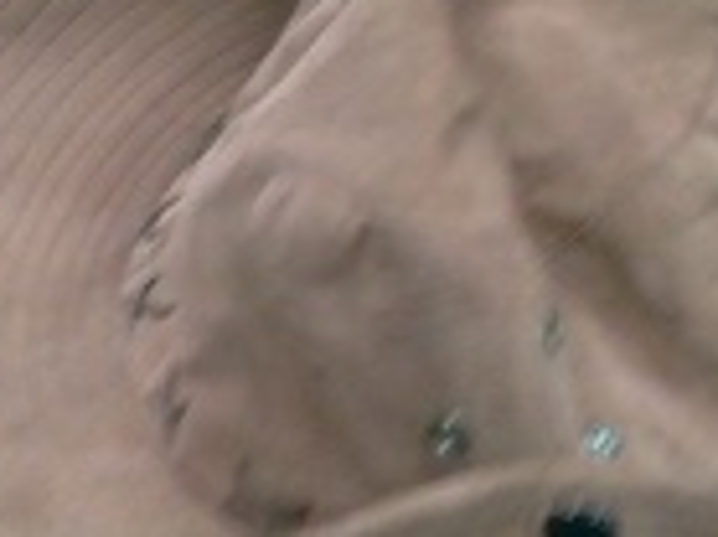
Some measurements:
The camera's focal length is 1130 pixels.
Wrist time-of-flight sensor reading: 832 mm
What is the distance between the camera and the hat at (493, 276)? Measure in cm. -> 22
In terms of distance from the camera, does the spot at pixel (369, 250) exceed the spot at pixel (74, 49)? -> no
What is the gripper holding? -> I can't tell, because no gripper fingers are clearly visible, only a dark shape at the bottom edge.
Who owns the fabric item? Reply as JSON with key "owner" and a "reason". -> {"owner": null, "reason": "The photo can't show who owns it."}
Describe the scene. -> This is a blurry close-up of crumpled beige fabric with folds and puckered seams. Curved parallel lines run across the upper left, and a few small shiny metallic spots show at the lower right. A small dark shape sits at the bottom edge.
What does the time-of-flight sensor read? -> The time-of-flight sensor reads 832 mm.
